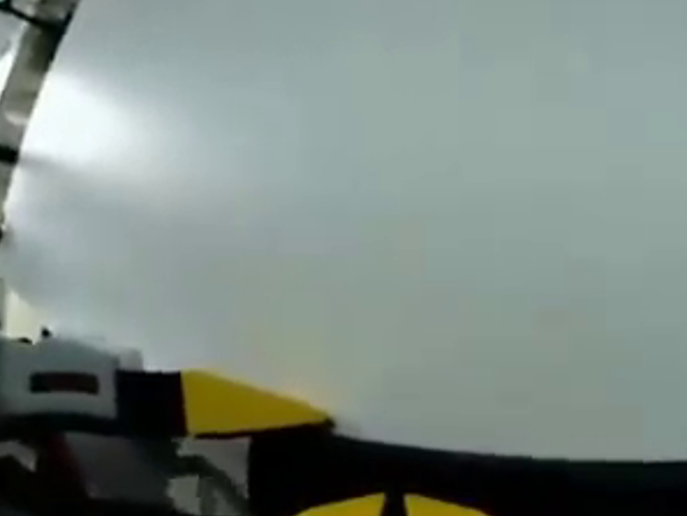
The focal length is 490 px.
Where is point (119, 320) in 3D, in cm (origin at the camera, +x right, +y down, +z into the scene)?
(-14.7, 4.0, 29.4)

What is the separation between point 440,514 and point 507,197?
9.7 centimetres

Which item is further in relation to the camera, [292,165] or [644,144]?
[292,165]

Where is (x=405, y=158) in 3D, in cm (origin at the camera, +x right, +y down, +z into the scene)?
(2.2, -3.6, 17.3)

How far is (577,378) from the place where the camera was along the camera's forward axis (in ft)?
0.394

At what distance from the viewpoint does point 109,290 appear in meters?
0.312

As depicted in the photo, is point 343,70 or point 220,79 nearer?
point 343,70

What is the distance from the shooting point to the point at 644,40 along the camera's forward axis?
0.121 metres

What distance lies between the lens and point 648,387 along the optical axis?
0.106m

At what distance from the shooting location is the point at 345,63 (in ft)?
0.672

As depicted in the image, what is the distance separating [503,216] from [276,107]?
0.133 meters

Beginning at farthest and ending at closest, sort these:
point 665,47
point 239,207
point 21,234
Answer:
1. point 21,234
2. point 239,207
3. point 665,47

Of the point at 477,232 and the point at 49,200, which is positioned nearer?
the point at 477,232

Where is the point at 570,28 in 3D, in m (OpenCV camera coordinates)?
(0.075, -0.078, 0.139)

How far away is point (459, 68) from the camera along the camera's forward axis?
0.166 metres

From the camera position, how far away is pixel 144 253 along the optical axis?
11.24 inches

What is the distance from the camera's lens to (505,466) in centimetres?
12.2

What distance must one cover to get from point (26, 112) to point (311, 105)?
216.6 cm

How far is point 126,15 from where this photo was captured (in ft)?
1.507

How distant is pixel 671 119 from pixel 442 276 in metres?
0.087

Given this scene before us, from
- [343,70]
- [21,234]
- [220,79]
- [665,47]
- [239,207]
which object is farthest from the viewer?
[21,234]

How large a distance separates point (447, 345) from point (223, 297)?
0.386ft

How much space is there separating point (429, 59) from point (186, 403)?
0.490 ft
